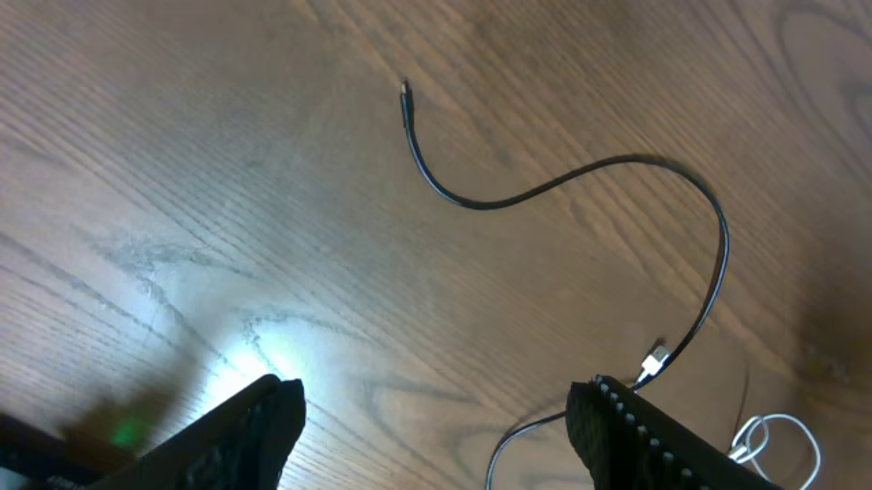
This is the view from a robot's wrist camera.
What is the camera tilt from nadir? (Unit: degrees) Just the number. 16
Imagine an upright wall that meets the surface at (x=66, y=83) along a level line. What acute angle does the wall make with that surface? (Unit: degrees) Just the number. 90
